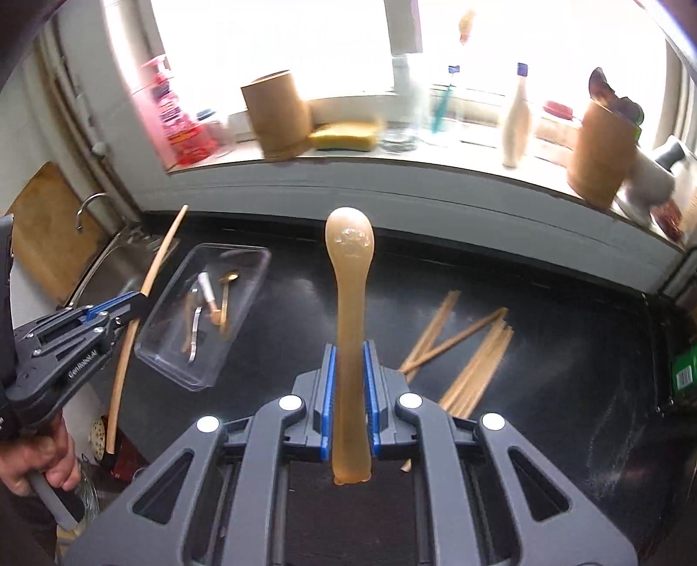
(1) Depth reading at the surface at (380, 234)?
A: 94 mm
B: 157 mm
C: 263 mm
D: 440 mm
Solution: D: 440 mm
(2) Depth to the surface at (436, 210), please.
A: 685 mm
B: 375 mm
Solution: B: 375 mm
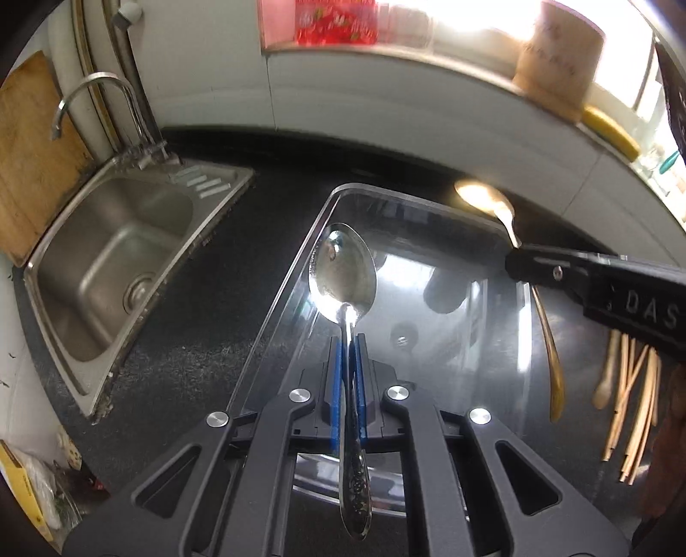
(3) Depth reading at the surface at (121, 232)?
A: 221 mm
B: 480 mm
C: 1042 mm
D: 102 mm
Solution: B: 480 mm
(4) Depth to the surface at (502, 135), please.
A: 233 mm
B: 51 mm
C: 110 mm
D: 496 mm
Solution: A: 233 mm
